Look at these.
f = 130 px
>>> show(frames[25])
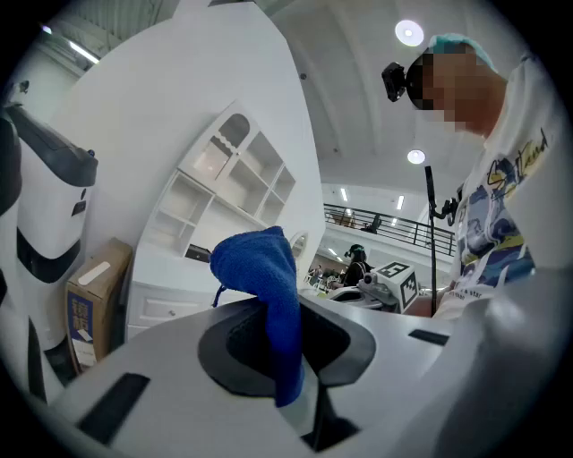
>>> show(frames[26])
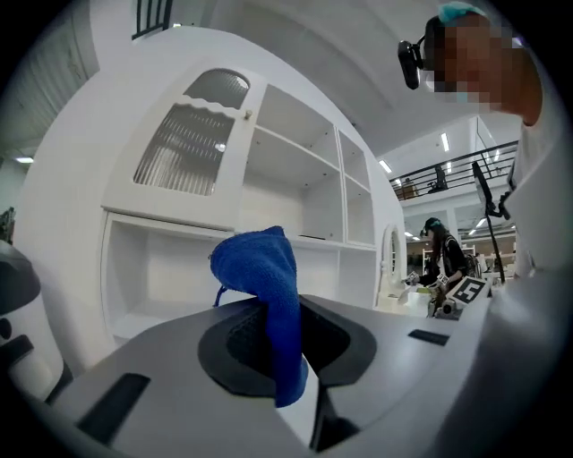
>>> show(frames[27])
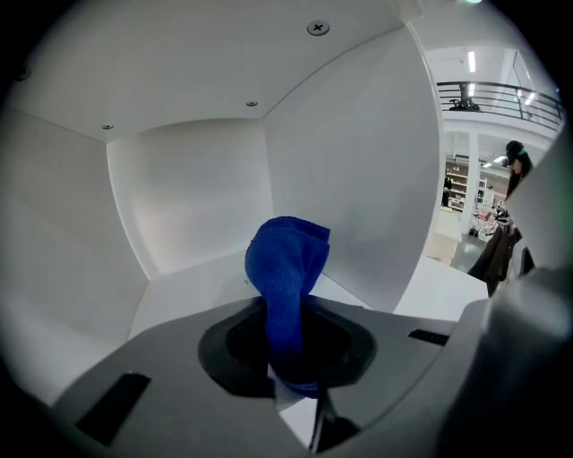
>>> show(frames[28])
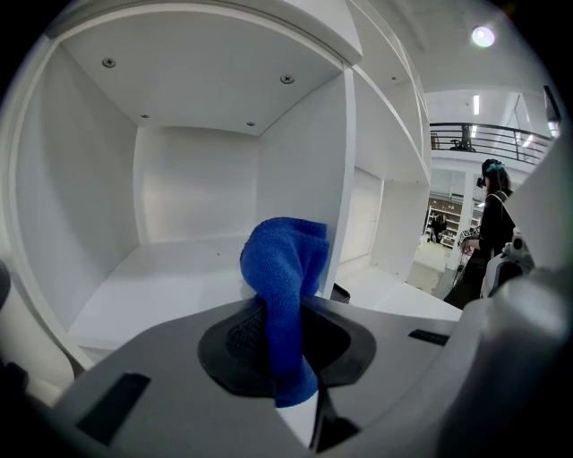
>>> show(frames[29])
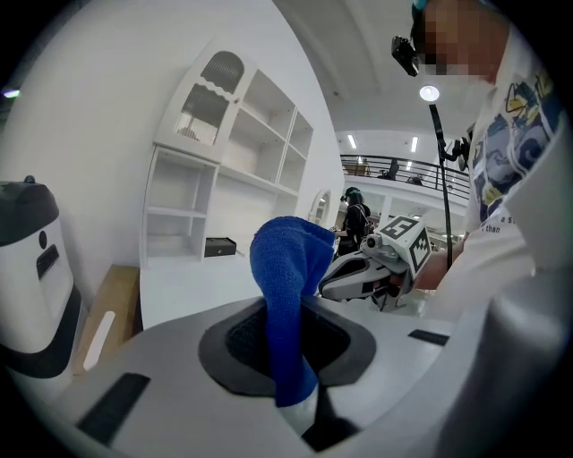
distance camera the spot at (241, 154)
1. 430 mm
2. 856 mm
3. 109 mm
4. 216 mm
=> 2. 856 mm
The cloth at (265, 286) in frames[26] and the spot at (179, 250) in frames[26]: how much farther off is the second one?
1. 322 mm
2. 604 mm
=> 1. 322 mm
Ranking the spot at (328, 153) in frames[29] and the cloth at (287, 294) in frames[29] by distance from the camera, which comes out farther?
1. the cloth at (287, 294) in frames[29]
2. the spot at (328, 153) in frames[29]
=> 2. the spot at (328, 153) in frames[29]
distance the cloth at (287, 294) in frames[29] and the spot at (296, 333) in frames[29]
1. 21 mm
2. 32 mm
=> 2. 32 mm
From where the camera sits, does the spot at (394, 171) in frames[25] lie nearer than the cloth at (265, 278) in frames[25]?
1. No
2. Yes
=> 1. No
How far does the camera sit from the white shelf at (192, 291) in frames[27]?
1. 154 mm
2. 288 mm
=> 1. 154 mm
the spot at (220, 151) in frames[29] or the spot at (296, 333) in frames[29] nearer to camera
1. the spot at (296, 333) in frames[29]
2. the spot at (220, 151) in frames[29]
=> 1. the spot at (296, 333) in frames[29]
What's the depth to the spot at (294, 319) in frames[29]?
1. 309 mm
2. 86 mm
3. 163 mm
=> 2. 86 mm
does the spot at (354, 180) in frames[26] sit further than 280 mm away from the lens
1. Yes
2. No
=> 1. Yes
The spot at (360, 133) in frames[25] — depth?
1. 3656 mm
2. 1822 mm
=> 1. 3656 mm
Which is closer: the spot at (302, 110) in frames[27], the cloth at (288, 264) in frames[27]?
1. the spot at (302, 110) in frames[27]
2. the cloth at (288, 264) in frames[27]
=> 2. the cloth at (288, 264) in frames[27]
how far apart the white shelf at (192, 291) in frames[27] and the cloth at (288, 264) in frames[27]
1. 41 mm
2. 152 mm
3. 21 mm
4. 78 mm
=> 2. 152 mm
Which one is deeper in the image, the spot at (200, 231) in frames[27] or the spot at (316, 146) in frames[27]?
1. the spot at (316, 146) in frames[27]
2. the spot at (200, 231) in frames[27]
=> 2. the spot at (200, 231) in frames[27]
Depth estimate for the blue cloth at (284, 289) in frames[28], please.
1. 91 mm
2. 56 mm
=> 1. 91 mm
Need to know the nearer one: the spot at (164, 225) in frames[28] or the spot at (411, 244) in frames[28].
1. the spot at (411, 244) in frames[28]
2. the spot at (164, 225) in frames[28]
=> 2. the spot at (164, 225) in frames[28]
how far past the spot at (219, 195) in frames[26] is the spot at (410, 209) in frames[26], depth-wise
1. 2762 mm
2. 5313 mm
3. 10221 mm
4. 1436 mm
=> 1. 2762 mm
